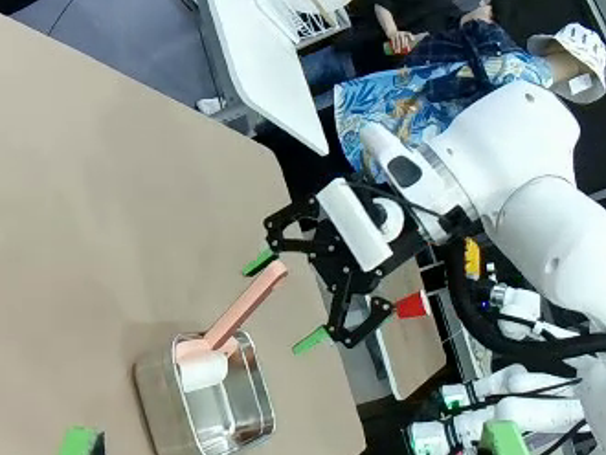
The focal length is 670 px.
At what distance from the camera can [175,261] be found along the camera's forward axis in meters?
0.761

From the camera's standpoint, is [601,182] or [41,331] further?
[601,182]

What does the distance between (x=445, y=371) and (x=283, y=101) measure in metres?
1.815

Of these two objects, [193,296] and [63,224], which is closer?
[63,224]

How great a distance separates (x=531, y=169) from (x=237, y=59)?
862 millimetres

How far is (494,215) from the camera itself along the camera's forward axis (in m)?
0.596

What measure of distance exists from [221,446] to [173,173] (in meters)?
0.359

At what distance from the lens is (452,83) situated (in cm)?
194.0

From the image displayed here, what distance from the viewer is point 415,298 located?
2472mm

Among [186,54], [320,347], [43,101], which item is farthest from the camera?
[186,54]

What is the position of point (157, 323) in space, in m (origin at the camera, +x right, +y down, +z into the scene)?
(-0.151, 0.100, 0.676)

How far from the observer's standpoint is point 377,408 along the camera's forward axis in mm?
2057

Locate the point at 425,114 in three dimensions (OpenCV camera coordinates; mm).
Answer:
(371, -344, 1986)

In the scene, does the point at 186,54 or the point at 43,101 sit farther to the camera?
the point at 186,54

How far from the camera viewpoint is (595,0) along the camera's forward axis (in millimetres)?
4059

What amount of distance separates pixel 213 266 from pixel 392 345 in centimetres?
138.9

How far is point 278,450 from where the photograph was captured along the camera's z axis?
83.0cm

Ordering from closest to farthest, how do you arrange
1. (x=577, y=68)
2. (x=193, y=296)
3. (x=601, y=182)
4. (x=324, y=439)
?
(x=193, y=296) < (x=324, y=439) < (x=577, y=68) < (x=601, y=182)

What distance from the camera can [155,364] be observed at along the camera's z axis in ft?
1.943

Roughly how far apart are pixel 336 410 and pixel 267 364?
0.247 m

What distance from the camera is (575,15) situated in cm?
422.8

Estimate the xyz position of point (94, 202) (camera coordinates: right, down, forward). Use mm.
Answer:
(-209, -26, 649)

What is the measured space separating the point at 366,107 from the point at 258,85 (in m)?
0.710
